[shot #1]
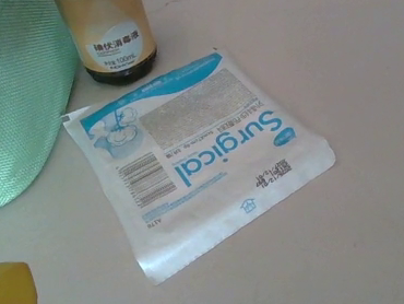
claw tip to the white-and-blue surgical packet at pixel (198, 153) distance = 12 centimetres.
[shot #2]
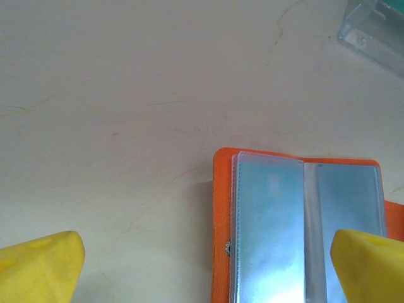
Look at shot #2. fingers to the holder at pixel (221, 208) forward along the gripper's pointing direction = 3 centimetres.
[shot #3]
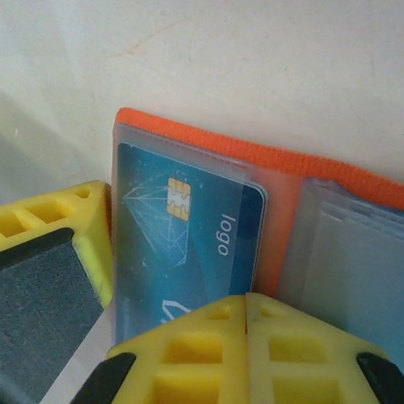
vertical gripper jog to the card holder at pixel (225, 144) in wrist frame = Up by 4 centimetres.
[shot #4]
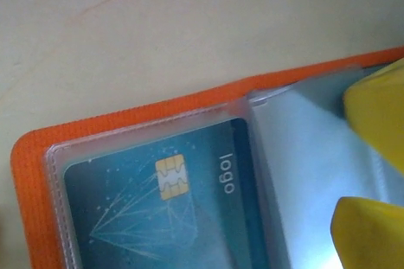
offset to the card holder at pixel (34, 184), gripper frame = Left by 4 centimetres / up by 1 centimetre / forward by 0 centimetres.
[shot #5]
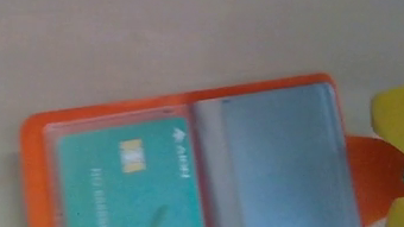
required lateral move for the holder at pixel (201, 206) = Right.
